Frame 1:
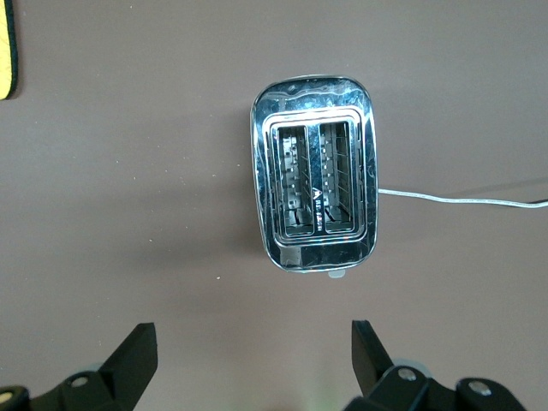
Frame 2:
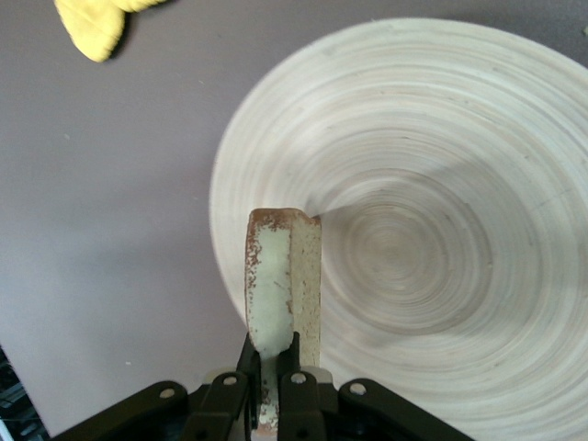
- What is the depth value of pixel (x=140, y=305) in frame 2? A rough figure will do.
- Roughly 447mm.
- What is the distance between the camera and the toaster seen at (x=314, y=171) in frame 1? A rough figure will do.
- Close to 415mm.
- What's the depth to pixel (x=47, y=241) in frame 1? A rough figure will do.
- Around 613mm.
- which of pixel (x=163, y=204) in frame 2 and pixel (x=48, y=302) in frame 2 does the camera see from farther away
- I think pixel (x=48, y=302) in frame 2.
